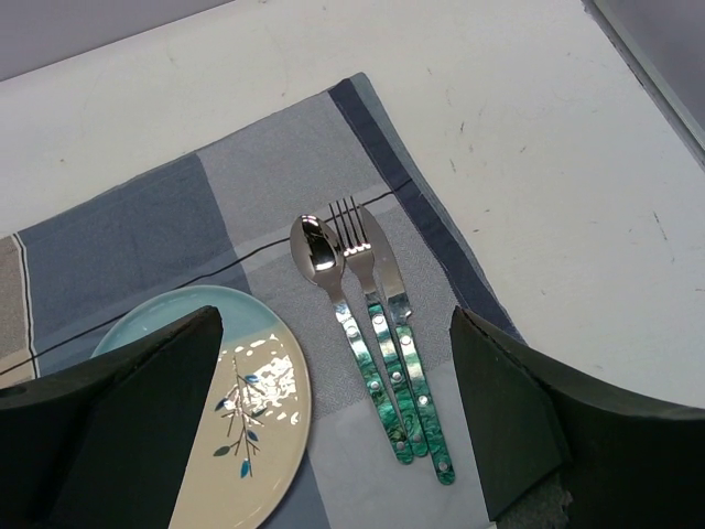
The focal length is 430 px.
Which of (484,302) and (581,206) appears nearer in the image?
(484,302)

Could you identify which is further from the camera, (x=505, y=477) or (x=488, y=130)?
(x=488, y=130)

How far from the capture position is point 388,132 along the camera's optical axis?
0.42 m

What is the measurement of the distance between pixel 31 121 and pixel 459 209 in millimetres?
523

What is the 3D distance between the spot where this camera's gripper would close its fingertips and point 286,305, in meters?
0.23

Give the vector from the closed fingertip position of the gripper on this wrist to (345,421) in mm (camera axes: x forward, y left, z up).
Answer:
(175, -1, -97)

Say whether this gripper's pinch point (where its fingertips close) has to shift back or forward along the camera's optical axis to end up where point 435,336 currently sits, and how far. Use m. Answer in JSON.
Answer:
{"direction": "forward", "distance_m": 0.185}

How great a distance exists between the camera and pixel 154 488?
0.10 metres

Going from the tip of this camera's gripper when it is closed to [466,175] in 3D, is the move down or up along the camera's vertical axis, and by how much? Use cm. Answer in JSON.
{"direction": "up", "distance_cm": 10.2}

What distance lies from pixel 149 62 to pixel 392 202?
370 mm

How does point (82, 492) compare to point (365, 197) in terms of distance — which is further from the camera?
point (365, 197)

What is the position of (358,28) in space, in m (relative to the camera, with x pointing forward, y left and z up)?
(0.481, -0.006, 0.273)

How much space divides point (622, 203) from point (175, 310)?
391mm

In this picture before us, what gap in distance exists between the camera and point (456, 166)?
0.39 meters

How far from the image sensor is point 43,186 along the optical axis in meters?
0.47

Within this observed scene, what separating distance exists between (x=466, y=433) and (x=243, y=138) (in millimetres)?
349

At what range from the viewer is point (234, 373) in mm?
350

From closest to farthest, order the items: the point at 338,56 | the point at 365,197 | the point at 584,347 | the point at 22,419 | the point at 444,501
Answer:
the point at 22,419 → the point at 444,501 → the point at 584,347 → the point at 365,197 → the point at 338,56

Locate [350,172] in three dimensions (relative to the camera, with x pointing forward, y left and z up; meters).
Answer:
(0.407, 0.002, 0.093)

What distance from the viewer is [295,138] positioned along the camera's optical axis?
17.11 inches

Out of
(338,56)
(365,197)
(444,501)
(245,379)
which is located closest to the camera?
(444,501)

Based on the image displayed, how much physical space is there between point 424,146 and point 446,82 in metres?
0.08

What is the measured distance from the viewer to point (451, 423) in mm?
310

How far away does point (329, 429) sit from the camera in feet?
1.06

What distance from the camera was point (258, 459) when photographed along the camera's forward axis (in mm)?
322

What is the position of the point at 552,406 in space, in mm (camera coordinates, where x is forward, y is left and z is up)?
(76, -36, -24)
